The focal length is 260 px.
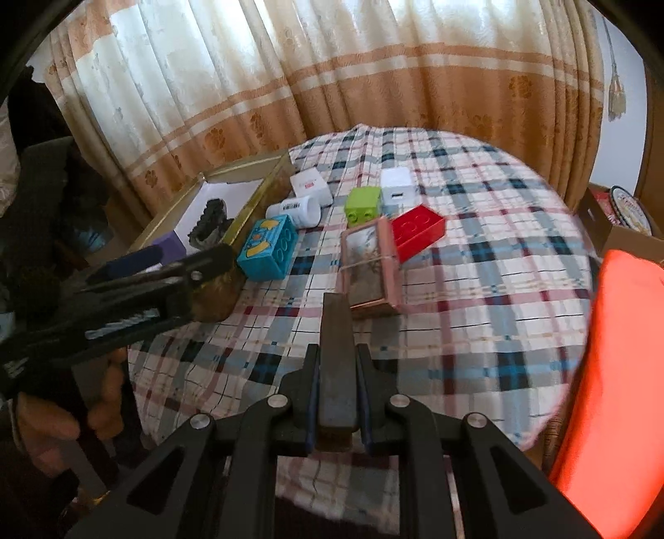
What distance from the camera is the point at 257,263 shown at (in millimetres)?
224

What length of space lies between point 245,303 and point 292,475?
6.24 inches

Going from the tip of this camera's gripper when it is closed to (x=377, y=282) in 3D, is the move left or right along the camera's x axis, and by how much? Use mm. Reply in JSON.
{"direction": "right", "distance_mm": 27}

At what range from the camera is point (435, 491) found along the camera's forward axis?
4.1 cm

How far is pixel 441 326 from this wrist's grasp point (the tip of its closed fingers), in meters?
0.075

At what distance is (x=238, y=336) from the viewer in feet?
0.666

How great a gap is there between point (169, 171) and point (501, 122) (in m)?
1.201

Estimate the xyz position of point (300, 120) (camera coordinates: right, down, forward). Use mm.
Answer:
(-96, -459, 597)

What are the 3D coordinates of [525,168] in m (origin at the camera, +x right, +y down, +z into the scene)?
(0.252, -0.155, 0.240)

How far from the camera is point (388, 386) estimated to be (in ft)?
0.288

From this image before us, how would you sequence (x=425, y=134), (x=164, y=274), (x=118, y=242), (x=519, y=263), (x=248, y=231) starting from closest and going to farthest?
(x=164, y=274) < (x=519, y=263) < (x=248, y=231) < (x=425, y=134) < (x=118, y=242)

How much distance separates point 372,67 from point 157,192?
952 millimetres

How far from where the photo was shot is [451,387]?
0.414ft

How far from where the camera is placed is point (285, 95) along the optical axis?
533 mm

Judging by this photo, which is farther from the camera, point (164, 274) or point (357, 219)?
point (357, 219)

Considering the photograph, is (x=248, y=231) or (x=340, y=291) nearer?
(x=340, y=291)

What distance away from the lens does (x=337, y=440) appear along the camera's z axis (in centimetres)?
8.4

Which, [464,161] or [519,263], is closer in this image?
[519,263]

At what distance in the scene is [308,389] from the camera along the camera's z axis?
0.280 feet

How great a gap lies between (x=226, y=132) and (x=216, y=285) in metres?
0.748

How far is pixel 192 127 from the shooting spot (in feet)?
1.992

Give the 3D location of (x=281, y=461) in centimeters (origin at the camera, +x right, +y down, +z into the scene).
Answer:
(-3.1, 10.4, 12.3)

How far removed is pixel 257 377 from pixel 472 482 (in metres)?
0.155

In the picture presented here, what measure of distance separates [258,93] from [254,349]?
737 millimetres

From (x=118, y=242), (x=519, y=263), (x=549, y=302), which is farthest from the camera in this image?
(x=118, y=242)

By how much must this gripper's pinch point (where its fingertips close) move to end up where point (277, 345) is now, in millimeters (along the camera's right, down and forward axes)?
(-45, 9, 57)

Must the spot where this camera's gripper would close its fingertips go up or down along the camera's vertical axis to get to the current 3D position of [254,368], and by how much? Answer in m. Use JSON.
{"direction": "down", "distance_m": 0.025}
